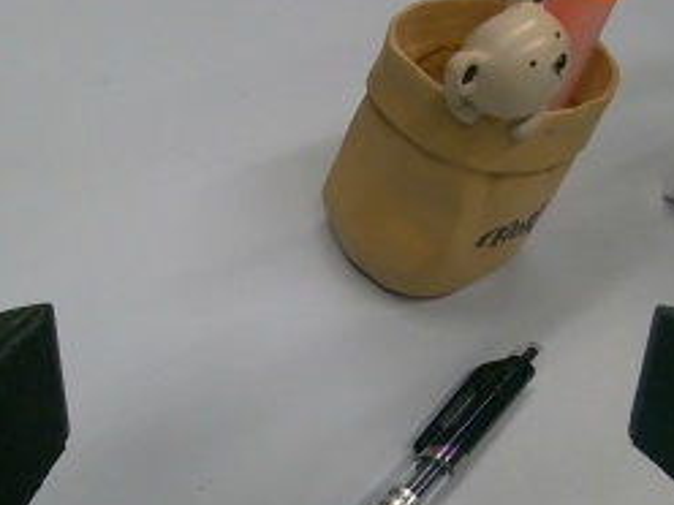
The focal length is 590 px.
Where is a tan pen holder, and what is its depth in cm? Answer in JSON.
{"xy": [438, 188], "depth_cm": 17.9}
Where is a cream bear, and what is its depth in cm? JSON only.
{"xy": [506, 69], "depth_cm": 14.0}
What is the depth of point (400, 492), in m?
0.163
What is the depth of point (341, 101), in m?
0.287
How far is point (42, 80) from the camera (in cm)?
26.7
